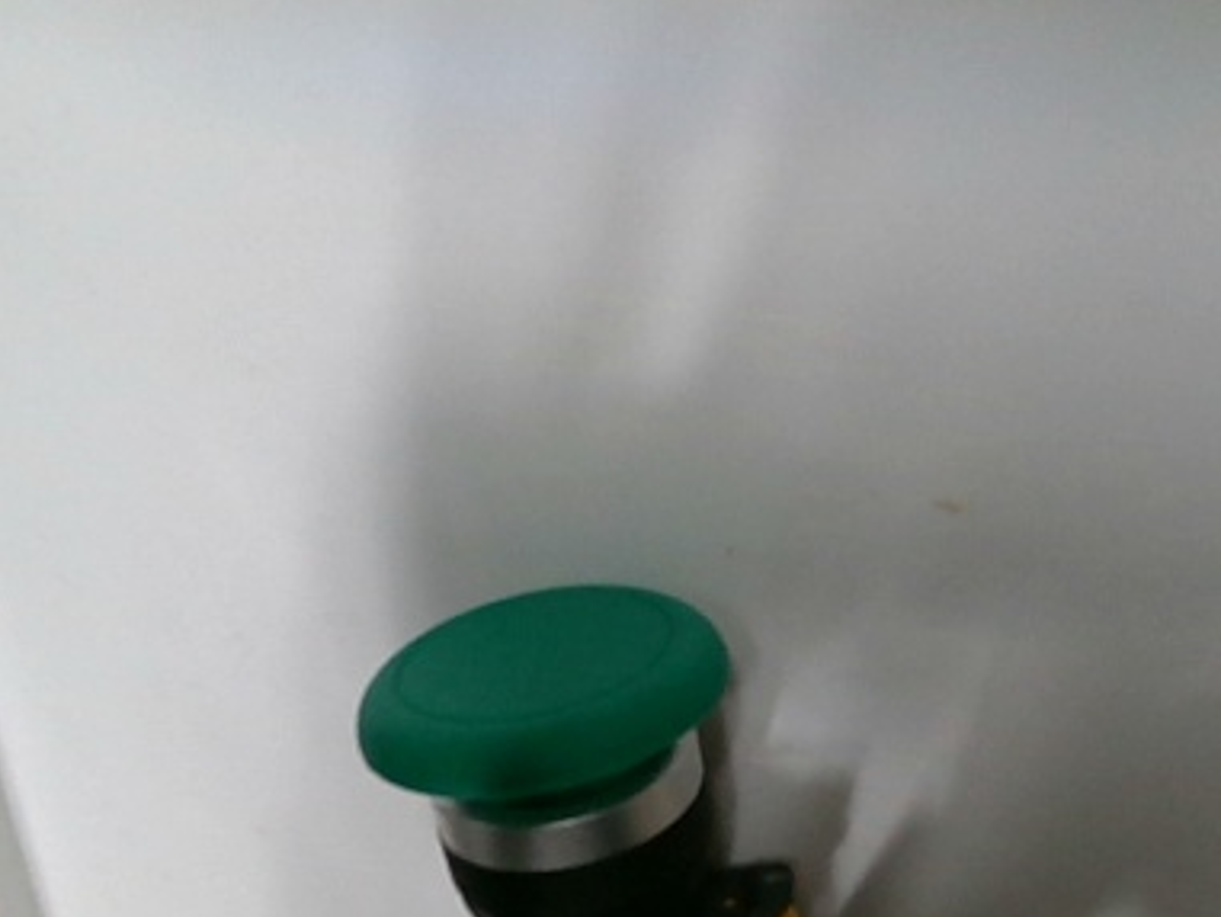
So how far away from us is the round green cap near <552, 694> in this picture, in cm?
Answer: Somewhere near 13.1 cm.
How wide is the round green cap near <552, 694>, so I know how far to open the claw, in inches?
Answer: 1.6 in, roughly.
